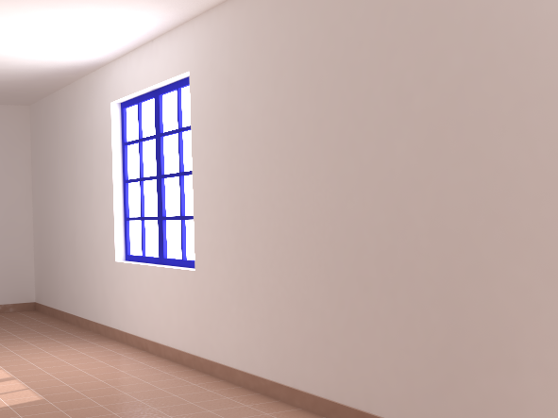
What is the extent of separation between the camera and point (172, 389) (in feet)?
17.4

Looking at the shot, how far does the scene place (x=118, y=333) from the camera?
7.39 meters

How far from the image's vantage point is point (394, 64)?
3977 millimetres

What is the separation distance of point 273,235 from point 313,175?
22.4 inches

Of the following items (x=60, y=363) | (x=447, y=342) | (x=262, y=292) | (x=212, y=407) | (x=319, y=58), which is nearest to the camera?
(x=447, y=342)

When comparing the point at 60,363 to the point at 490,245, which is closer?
the point at 490,245

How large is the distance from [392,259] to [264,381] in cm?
149

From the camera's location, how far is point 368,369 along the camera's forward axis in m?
4.21

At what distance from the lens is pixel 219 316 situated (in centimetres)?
565

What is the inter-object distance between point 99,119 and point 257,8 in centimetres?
309

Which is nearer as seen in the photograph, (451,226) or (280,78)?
(451,226)

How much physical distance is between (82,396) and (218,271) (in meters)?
1.21

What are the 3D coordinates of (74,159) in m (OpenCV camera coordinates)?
(-2.10, -0.50, 8.48)

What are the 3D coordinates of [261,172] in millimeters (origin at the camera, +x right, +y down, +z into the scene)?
(-111, -224, 5103)

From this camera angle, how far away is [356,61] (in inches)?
167

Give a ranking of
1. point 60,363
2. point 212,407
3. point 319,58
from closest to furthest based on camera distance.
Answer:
point 319,58 → point 212,407 → point 60,363

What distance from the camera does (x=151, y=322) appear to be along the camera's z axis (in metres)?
6.72

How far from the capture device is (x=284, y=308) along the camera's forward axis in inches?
193

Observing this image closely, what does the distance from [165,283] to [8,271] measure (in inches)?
164

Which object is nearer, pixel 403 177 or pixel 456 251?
pixel 456 251

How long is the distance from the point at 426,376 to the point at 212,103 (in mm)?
2590

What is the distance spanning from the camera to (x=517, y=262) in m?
3.35

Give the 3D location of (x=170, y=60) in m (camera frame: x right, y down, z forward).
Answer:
(-0.82, -1.12, 6.26)
